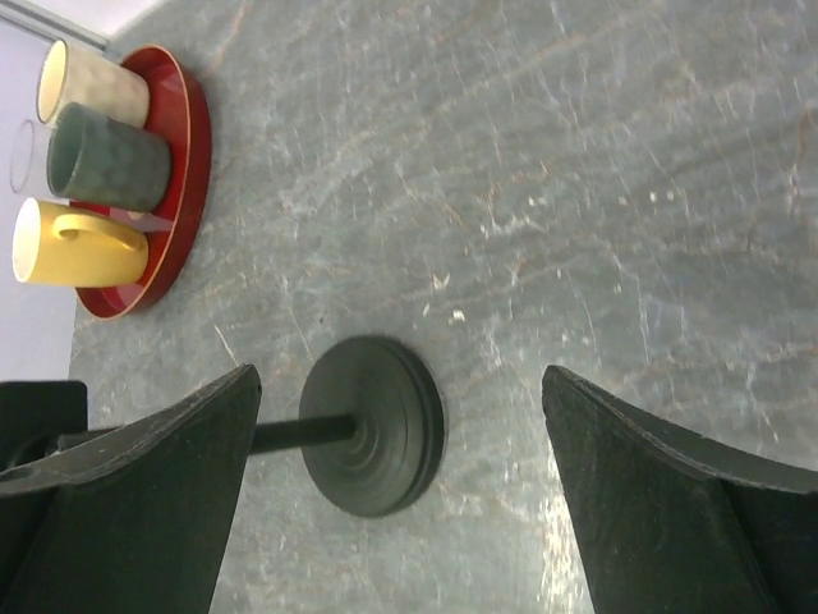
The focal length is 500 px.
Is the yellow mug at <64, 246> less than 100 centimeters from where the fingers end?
yes
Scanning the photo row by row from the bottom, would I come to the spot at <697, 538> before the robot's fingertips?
yes
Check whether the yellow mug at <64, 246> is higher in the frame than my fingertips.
yes
